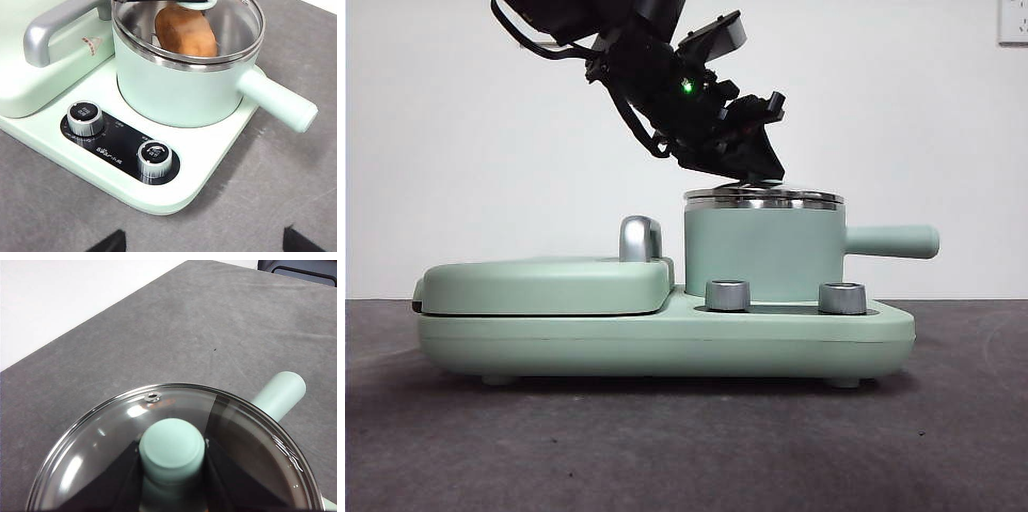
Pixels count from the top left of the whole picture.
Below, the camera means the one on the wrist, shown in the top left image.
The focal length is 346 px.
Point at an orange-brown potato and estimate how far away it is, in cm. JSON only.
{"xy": [185, 31], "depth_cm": 35.5}
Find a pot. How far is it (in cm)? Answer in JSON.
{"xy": [183, 81], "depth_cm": 32.8}
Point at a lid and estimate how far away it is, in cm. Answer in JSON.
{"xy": [240, 20], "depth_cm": 38.4}
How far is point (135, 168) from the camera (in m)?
0.342
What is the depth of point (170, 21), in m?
0.363
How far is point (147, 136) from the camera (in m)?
0.368
